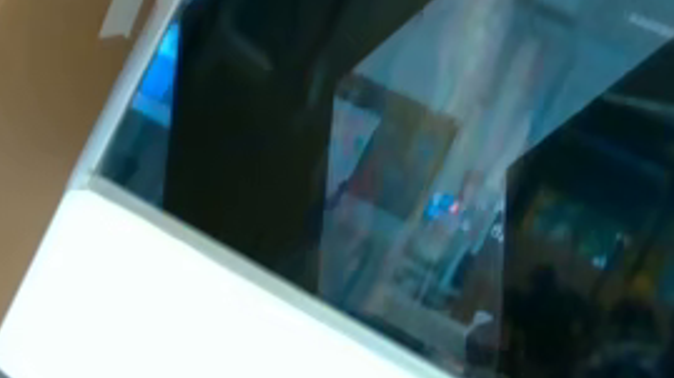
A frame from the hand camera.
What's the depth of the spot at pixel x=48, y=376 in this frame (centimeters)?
89.5
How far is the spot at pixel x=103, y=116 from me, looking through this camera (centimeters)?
89.5
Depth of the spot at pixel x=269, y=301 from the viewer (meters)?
0.877
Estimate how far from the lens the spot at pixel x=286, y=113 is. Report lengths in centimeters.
89.4
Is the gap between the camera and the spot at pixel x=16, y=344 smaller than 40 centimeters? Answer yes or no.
No
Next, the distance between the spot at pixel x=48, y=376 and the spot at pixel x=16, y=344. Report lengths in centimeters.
5.4
